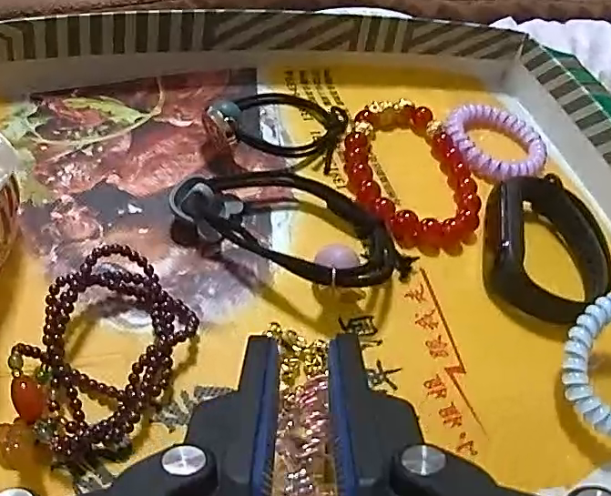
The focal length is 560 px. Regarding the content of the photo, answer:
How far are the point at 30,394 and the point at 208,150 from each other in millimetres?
123

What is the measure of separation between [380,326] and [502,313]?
0.161ft

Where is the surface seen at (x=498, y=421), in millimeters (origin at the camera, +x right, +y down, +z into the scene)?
(62, 57, 166)

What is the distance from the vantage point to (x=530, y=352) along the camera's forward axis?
0.186m

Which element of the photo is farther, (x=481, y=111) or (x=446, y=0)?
(x=446, y=0)

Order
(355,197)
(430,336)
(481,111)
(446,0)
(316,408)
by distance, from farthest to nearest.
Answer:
(446,0) → (481,111) → (355,197) → (430,336) → (316,408)

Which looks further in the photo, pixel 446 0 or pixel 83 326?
pixel 446 0

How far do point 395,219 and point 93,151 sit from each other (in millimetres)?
119

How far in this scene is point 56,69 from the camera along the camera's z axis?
222 millimetres

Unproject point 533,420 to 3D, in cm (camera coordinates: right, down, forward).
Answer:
(7.5, 5.8, 16.9)

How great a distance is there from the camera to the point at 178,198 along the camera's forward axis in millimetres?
185

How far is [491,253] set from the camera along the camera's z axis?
200 mm

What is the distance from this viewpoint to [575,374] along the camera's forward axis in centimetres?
16.8

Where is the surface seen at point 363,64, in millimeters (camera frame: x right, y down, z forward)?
(30, -93, 271)

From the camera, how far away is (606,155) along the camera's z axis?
0.244m

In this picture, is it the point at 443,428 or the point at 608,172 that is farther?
the point at 608,172

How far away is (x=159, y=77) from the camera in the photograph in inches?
9.52

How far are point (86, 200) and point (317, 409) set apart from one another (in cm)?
10.8

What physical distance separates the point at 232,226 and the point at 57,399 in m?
0.077

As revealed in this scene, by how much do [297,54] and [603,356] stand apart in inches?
7.55

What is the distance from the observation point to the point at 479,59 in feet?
0.949

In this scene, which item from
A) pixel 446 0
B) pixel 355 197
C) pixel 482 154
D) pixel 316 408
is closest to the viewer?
pixel 316 408

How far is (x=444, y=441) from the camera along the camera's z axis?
0.521 feet
